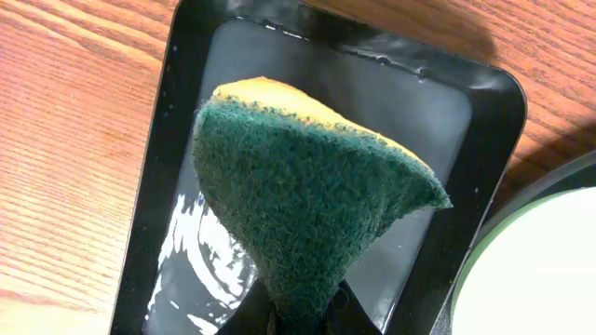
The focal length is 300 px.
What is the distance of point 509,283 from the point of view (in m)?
0.216

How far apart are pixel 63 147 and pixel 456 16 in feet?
0.874

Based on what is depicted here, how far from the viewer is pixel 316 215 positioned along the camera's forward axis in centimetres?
6.3

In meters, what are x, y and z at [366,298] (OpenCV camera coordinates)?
(0.048, 0.095, 0.219)

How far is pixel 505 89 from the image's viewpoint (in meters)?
0.161

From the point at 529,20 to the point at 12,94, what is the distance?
329 mm

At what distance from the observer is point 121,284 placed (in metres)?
0.189

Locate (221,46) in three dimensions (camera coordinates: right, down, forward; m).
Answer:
(-0.049, -0.075, 0.186)

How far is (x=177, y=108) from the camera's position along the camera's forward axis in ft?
0.593

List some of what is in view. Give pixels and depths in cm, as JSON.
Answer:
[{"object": "coarse green sponge", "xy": [307, 194], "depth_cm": 6.2}]

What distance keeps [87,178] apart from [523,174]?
0.977 feet

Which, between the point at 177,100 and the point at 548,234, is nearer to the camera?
the point at 177,100

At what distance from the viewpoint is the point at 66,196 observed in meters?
0.206

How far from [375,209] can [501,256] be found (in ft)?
0.653

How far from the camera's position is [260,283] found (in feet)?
0.245

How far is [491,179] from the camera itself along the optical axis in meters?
0.168

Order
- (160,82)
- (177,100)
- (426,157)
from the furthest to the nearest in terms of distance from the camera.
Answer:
(426,157), (177,100), (160,82)
